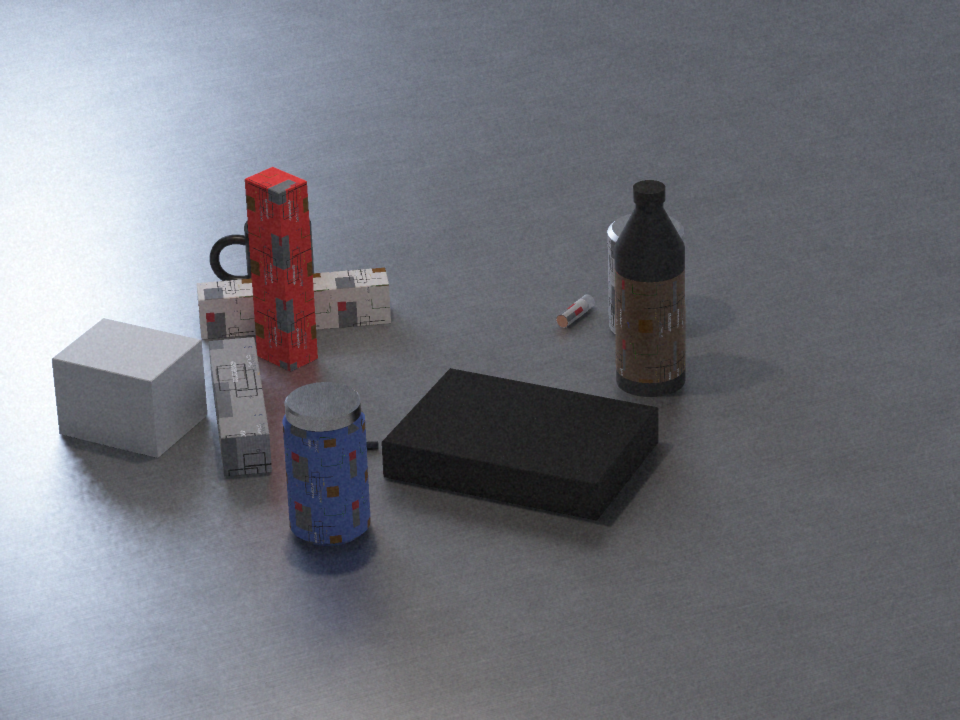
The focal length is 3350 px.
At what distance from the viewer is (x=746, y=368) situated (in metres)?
3.21

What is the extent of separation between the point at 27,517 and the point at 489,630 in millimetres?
462

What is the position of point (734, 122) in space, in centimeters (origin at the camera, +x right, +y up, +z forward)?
(28.1, 26.3, 370.7)

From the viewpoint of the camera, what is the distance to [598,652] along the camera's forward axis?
2.79 m

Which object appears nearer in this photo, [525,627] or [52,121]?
[525,627]

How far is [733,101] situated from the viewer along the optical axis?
3757 millimetres

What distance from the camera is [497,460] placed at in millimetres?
2996

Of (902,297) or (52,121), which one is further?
(52,121)

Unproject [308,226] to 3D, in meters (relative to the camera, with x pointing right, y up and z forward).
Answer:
(-0.163, 0.127, 3.185)

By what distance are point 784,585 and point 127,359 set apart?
656 mm

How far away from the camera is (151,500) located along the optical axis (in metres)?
3.03

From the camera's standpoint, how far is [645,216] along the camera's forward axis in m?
3.10

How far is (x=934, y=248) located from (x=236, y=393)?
769 millimetres

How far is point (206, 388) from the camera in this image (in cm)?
320.9

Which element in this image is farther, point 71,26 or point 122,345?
point 71,26

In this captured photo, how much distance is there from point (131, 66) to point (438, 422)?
1.00 m

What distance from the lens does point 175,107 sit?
12.434ft
